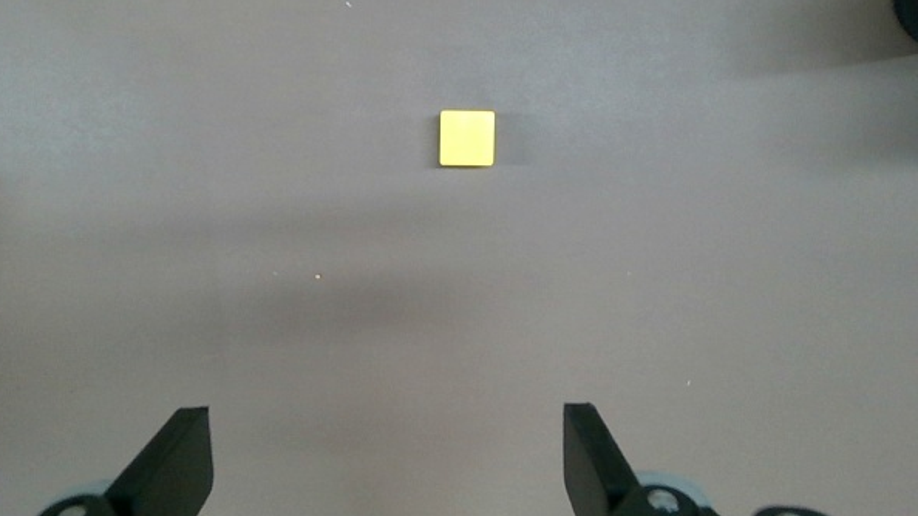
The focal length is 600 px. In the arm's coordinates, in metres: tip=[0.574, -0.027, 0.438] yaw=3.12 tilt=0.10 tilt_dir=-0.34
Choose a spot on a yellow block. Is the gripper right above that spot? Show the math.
Yellow block: at (465, 130)
Going straight down, the gripper lands at: (452, 220)
Error right in the image ≈ 0.015 m
Error up in the image ≈ 0.087 m
Image right, in the arm's axes = (cos(yaw), sin(yaw)) = (cos(3.12), sin(3.12)) = (-1.000, 0.022)
Image up, in the arm's axes = (-sin(yaw), cos(yaw)) = (-0.022, -1.000)
Move = error right × image right + error up × image up = 0.015 × (-1.000, 0.022) + 0.087 × (-0.022, -1.000) = (-0.017, -0.087) m
New position = tip + move = (0.574, -0.027) + (-0.017, -0.087) = (0.557, -0.114) m
Length of the move = √((-0.017)² + (-0.087)²) = 0.089 m
Lined up (within 0.02 m)? 0.089 ≥ 0.02, so no
